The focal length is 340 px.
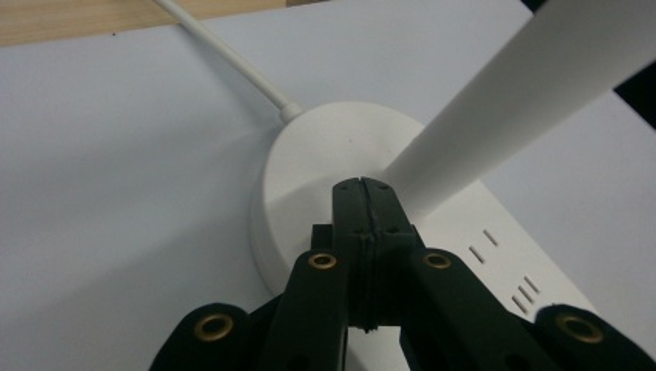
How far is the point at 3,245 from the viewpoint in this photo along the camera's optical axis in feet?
0.34

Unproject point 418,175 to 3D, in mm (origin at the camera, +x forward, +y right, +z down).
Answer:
(94, 25, -3)

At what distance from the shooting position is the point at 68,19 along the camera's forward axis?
0.577 feet

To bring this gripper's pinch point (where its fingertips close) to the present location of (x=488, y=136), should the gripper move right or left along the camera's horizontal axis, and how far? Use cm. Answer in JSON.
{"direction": "right", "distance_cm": 3.0}

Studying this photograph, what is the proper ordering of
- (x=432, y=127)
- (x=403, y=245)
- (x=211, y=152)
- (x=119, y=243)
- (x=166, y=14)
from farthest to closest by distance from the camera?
(x=166, y=14) > (x=211, y=152) > (x=119, y=243) > (x=432, y=127) > (x=403, y=245)

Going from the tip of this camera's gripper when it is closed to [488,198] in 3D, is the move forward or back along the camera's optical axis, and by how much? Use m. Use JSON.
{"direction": "forward", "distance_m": 0.037}

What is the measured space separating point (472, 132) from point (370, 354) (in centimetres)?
6.6

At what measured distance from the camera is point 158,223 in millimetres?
124

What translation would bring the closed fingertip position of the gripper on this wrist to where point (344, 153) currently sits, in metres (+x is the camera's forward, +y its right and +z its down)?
(0.018, -0.003, -0.020)

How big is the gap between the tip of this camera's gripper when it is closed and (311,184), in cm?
1.8

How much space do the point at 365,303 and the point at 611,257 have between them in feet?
0.72

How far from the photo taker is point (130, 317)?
0.353 feet

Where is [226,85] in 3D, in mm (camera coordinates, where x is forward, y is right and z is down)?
(166, -50, -50)

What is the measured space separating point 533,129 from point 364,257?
4.9 centimetres

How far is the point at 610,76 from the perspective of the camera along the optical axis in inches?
2.53

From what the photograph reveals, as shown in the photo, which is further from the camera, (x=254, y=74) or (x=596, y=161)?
(x=596, y=161)

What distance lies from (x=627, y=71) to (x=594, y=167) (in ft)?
0.81

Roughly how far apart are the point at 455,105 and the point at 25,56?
0.17 metres

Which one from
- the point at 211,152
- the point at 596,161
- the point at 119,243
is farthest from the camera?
the point at 596,161

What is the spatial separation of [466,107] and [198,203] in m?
0.10

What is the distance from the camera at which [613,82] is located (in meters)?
0.07

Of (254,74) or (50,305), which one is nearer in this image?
(50,305)

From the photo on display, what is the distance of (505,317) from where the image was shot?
0.05 metres

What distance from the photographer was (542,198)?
216 mm

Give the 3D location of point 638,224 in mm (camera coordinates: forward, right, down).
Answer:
(242, 225, 28)

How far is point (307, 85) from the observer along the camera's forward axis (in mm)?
189

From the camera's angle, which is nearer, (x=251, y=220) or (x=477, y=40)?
(x=251, y=220)
